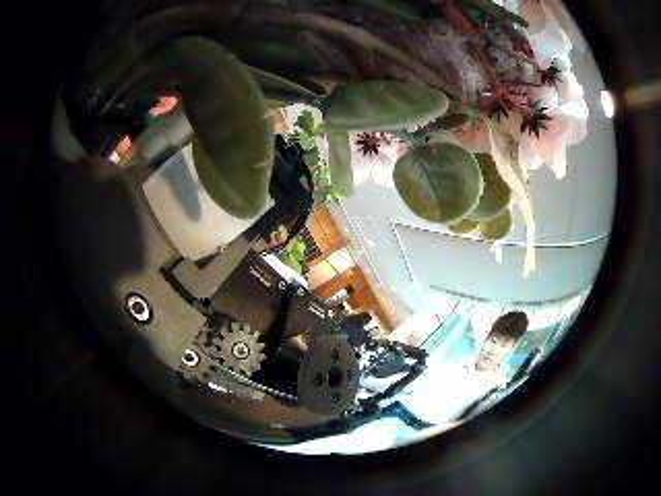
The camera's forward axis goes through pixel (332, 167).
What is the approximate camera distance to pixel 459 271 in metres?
1.623

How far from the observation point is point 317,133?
1.739 metres
